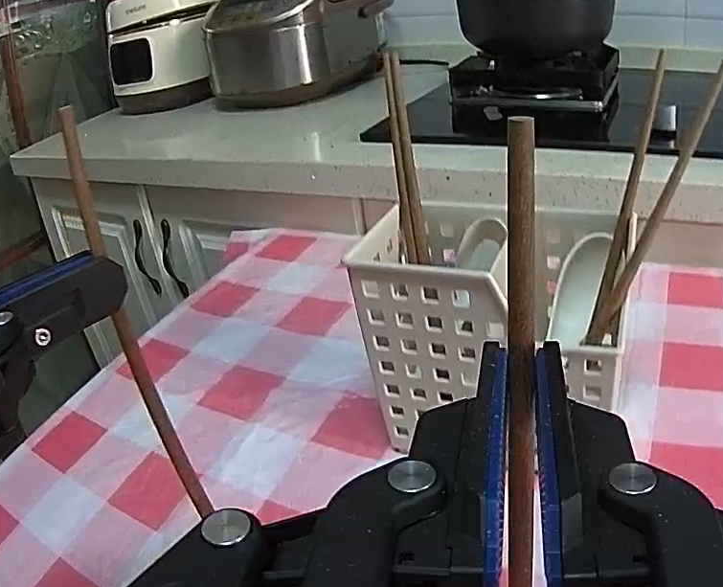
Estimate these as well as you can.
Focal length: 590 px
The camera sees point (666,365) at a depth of 40.7 cm.
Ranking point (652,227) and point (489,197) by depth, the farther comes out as point (489,197).
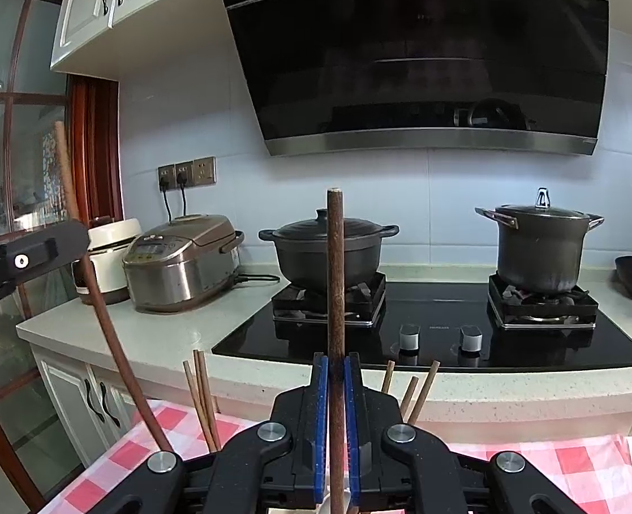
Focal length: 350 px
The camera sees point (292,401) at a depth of 9.6 cm.
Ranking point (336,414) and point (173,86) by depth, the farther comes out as point (173,86).
